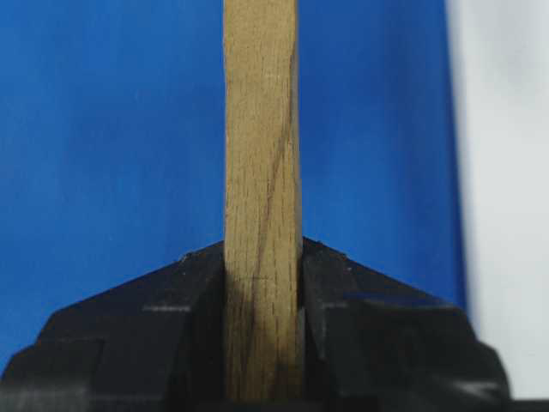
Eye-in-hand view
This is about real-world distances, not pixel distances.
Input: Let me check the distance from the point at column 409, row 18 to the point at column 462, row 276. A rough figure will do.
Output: ~5 inches.
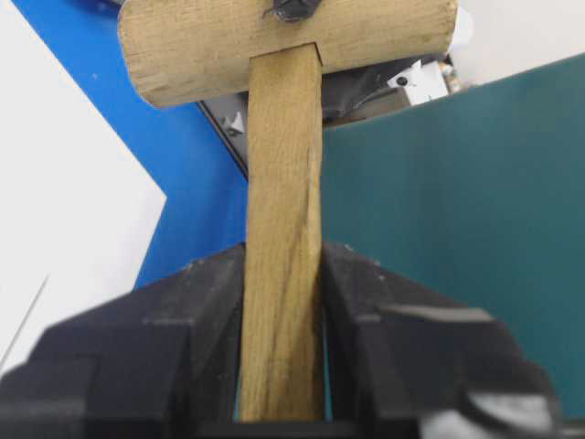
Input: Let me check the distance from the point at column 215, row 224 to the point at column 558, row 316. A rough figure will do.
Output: ~12 inches.
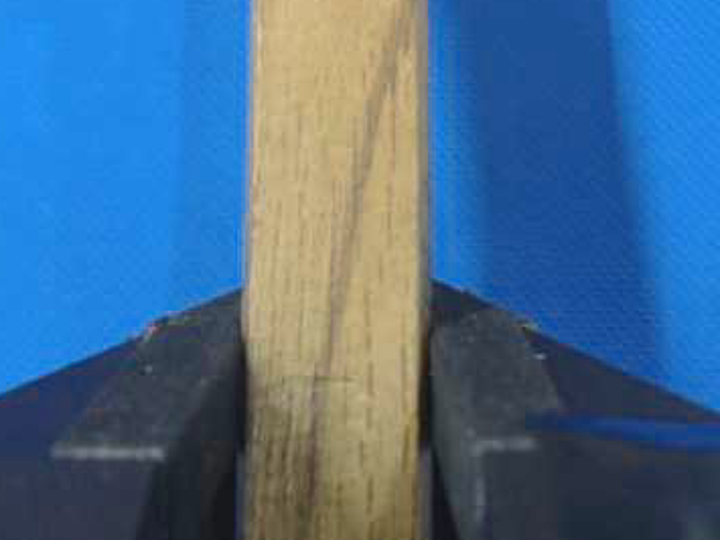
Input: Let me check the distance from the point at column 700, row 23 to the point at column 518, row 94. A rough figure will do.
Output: ~1 inch.
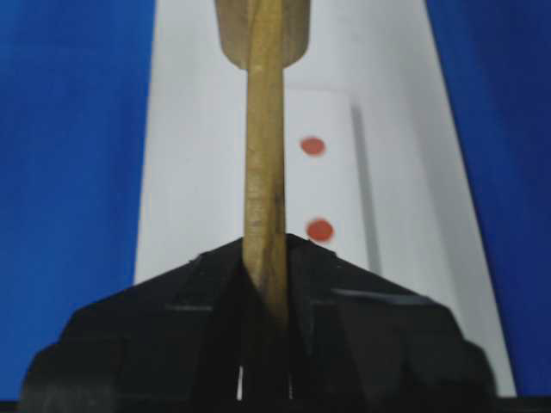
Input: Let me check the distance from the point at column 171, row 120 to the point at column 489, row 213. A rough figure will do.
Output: ~9 inches.
